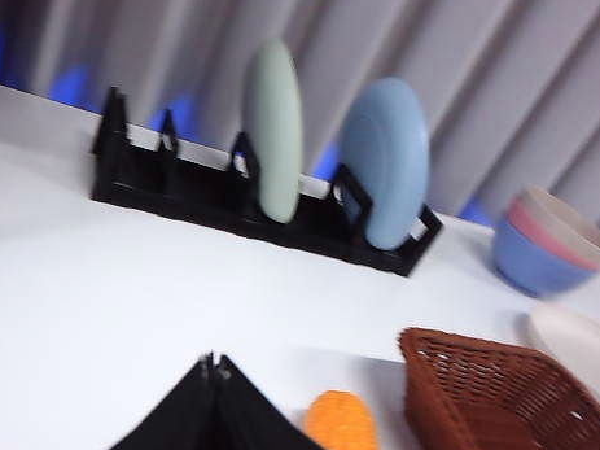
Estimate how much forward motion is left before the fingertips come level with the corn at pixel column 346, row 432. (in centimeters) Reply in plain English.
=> 20.1 cm ahead.
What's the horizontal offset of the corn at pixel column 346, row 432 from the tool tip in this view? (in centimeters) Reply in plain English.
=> Something like 8.5 cm to the right.
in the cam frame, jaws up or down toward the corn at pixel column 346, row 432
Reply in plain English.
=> Down, in its own frame.
